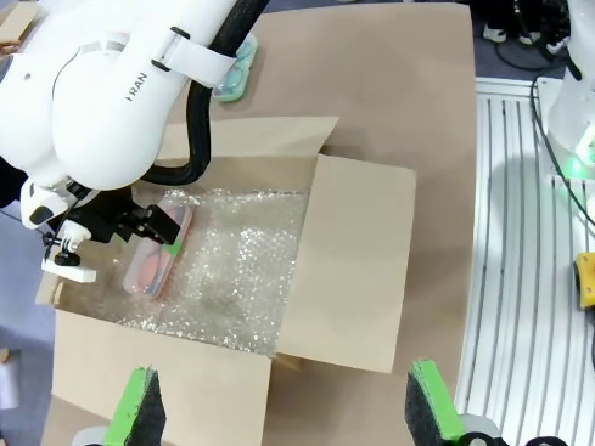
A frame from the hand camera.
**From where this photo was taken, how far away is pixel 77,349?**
536 millimeters

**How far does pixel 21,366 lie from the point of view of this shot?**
1785 millimeters

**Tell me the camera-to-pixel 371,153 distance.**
643 millimeters

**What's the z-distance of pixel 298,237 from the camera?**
603 millimeters

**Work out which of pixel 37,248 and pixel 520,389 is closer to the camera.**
Pixel 520,389

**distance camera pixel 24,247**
2138 millimeters

